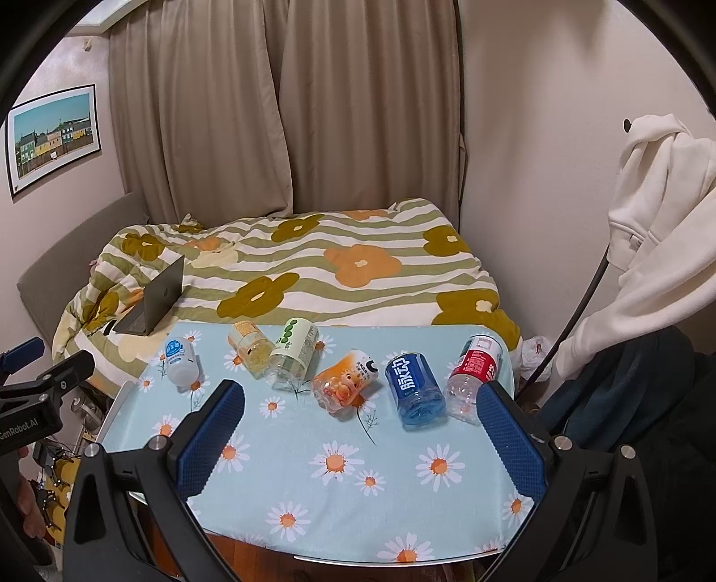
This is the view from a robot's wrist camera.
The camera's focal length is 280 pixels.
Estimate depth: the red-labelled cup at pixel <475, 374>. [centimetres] roughly 34.5cm
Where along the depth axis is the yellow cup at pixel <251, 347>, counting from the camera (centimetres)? roughly 41.1cm
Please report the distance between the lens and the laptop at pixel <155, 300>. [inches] roughly 31.0in
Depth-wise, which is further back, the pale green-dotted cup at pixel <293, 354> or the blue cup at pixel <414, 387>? the pale green-dotted cup
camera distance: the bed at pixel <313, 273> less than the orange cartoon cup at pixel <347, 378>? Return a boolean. false
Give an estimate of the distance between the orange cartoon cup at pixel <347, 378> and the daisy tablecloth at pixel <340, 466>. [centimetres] roughly 12.0cm
